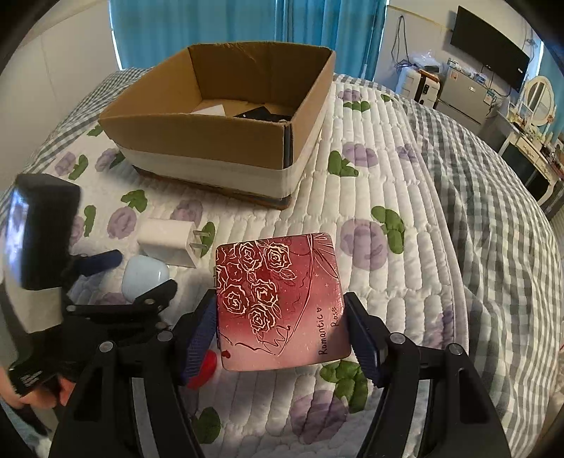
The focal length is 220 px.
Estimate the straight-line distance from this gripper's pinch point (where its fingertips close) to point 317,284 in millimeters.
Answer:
30

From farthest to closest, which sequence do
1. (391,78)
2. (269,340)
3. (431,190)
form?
(391,78) → (431,190) → (269,340)

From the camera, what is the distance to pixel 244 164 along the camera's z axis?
16.5 cm

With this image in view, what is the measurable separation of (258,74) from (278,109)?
6.3cm

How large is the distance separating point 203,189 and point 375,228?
18.2 cm

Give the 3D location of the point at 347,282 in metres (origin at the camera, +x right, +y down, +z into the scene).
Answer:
(0.050, 0.035, 0.161)

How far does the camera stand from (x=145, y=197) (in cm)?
22.8

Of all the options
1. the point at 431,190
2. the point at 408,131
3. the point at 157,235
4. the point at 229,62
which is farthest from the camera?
the point at 408,131

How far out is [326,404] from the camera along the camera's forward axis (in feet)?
0.38

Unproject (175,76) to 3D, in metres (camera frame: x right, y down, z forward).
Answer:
(-0.155, -0.233, 0.223)

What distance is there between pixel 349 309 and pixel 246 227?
14.2 cm

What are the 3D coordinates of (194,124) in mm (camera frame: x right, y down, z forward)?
(-64, -83, 136)

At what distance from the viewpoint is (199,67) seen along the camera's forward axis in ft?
0.80

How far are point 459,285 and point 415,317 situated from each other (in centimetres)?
4.5

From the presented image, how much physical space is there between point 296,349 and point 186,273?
14.2cm

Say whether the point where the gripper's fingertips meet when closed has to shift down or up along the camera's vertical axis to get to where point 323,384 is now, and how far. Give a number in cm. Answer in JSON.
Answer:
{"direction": "down", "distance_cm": 6.8}

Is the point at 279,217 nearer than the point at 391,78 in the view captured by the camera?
Yes

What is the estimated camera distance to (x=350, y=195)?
0.669 feet

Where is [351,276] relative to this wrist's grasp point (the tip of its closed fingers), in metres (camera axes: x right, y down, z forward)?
(0.053, -0.005, 0.033)

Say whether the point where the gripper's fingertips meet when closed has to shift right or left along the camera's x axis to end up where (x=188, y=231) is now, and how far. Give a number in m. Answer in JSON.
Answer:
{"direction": "left", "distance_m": 0.079}

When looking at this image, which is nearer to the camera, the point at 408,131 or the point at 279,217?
the point at 279,217

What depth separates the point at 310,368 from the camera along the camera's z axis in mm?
135

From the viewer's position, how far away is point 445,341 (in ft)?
0.32

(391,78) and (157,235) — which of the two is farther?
(391,78)

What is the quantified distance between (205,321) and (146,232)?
0.12 metres

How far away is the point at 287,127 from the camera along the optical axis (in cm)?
12.4

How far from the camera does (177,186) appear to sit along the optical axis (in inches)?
9.28
